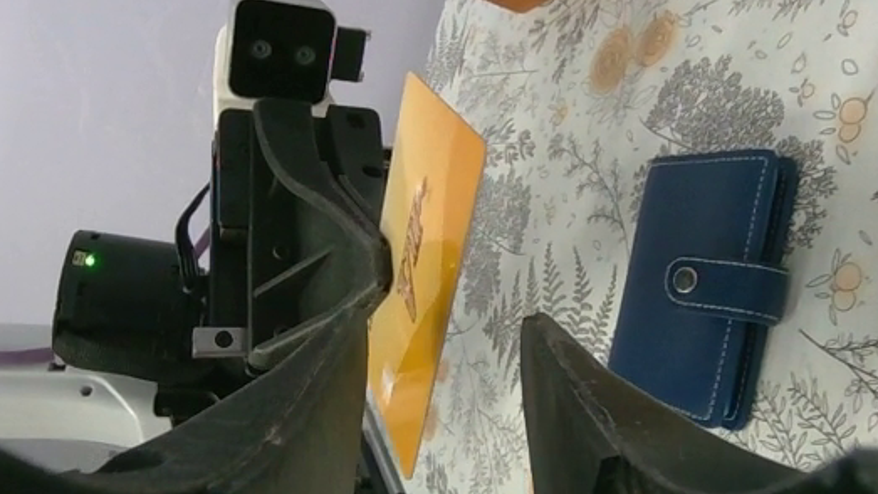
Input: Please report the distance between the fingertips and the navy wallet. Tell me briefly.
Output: Looks like 14.9 centimetres.
